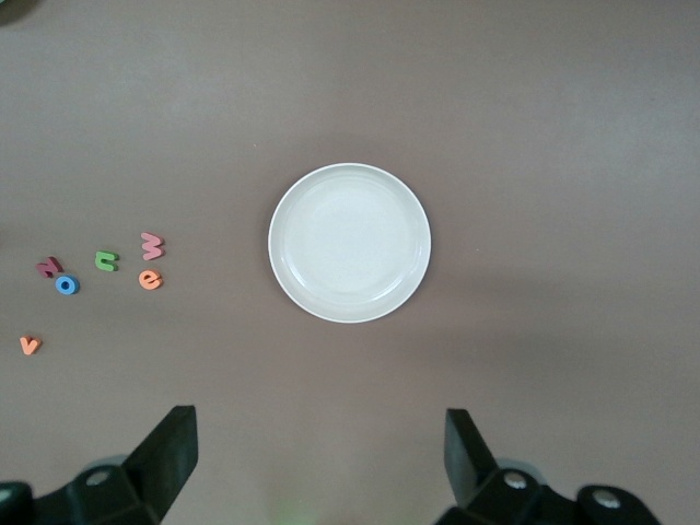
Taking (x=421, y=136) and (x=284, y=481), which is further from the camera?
(x=284, y=481)

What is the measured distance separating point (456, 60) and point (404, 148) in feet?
0.379

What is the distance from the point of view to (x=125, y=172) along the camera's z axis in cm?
52.3

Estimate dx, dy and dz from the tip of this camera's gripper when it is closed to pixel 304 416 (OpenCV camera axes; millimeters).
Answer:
(-57, 156, 435)

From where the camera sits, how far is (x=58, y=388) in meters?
0.593

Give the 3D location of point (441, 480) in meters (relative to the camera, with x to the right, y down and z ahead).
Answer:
(0.131, 0.319, 0.620)

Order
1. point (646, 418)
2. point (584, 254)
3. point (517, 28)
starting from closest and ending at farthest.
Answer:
1. point (517, 28)
2. point (584, 254)
3. point (646, 418)

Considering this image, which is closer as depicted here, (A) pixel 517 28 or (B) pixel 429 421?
(A) pixel 517 28

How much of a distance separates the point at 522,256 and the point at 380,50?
30.7 centimetres

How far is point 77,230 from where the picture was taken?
540 millimetres

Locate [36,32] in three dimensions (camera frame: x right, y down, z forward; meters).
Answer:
(-0.367, -0.270, 0.489)

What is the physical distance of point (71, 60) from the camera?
0.495 meters

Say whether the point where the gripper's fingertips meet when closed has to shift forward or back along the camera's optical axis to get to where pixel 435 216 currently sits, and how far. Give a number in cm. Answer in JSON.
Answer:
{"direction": "forward", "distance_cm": 36.9}

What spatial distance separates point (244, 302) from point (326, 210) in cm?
16.5

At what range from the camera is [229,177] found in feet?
1.718

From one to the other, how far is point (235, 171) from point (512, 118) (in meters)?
0.342

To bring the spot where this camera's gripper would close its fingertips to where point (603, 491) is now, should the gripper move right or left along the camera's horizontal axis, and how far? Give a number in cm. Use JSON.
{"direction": "right", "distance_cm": 6.9}

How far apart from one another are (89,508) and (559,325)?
57.8 cm

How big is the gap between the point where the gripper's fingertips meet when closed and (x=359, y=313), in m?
0.387

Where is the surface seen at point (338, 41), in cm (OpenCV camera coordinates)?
(-1.7, -25.9, 48.8)

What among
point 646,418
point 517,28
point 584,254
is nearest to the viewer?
point 517,28

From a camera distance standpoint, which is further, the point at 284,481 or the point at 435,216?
the point at 284,481

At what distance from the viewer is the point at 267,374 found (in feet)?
1.919

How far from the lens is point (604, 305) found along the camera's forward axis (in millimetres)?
558

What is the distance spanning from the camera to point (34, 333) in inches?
22.56

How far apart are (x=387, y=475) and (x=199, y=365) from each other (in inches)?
12.42

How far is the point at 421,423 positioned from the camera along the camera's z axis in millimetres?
600
